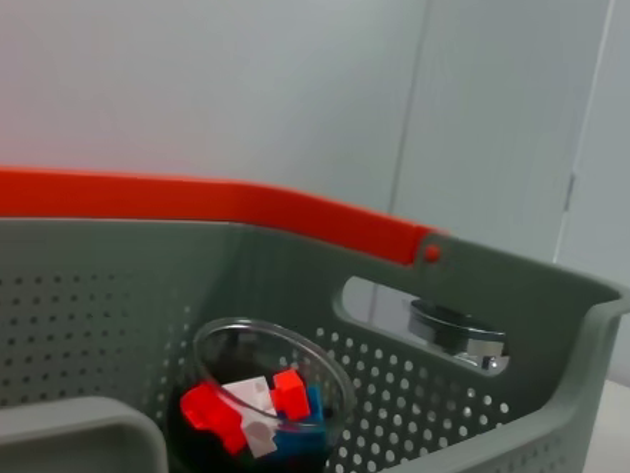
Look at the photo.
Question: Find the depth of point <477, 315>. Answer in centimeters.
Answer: About 43.6 centimeters.

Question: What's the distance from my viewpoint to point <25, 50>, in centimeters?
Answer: Depth: 41.7 centimeters.

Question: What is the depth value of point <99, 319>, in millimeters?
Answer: It's about 462 millimeters away.

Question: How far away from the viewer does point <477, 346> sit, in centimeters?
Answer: 60.4 centimeters or so.

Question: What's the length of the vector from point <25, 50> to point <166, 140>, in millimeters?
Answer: roughly 98 millimeters

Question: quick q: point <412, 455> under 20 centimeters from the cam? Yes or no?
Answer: No

